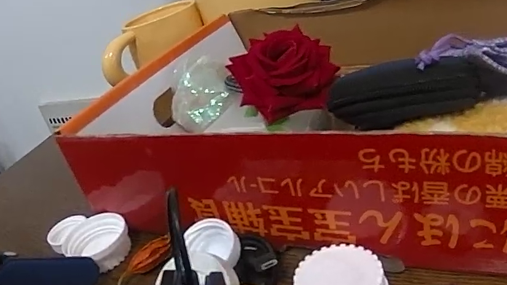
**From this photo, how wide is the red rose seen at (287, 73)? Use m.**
Roughly 0.051 m

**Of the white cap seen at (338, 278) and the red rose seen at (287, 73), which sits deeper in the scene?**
The red rose

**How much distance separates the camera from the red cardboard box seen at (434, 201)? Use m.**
Roughly 0.155 m

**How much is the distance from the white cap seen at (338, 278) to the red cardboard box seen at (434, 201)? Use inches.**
Roughly 1.9 in

